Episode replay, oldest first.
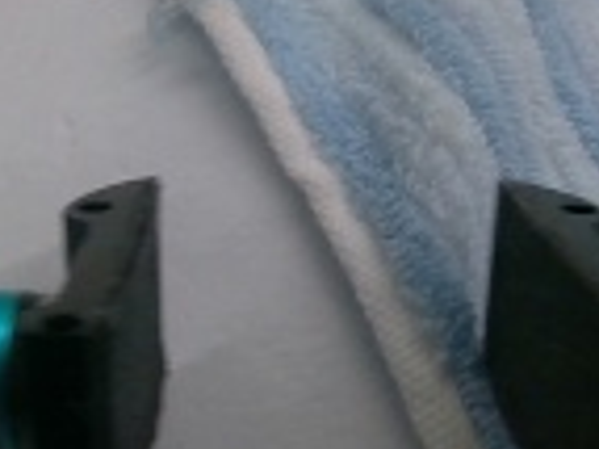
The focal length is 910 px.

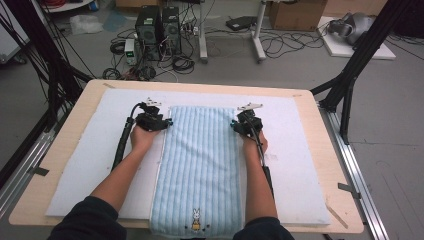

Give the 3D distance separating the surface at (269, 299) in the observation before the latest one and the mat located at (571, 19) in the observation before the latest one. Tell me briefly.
approx 7.0 cm
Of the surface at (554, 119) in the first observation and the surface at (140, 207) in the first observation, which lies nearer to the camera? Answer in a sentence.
The surface at (140, 207) in the first observation is nearer the lens.
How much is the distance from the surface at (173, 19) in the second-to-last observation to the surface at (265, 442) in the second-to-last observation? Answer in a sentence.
The distance is about 6.7 cm.
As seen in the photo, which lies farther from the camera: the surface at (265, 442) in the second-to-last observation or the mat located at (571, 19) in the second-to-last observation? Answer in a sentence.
The mat located at (571, 19) in the second-to-last observation sits farther back.
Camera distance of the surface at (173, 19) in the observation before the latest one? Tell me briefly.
14.0 cm, roughly.
